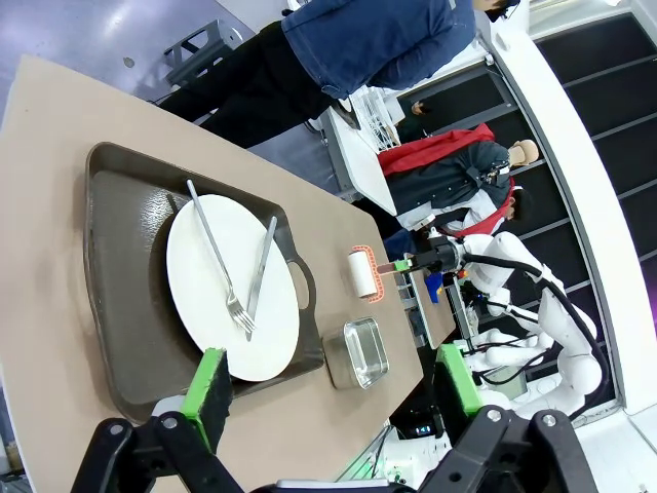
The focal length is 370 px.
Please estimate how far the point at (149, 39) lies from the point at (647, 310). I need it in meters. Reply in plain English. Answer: Estimated: 5.39 m.
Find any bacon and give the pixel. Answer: I can't tell, because I don't see any bacon.
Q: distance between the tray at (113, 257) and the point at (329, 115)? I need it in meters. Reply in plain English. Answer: They're about 1.18 m apart.
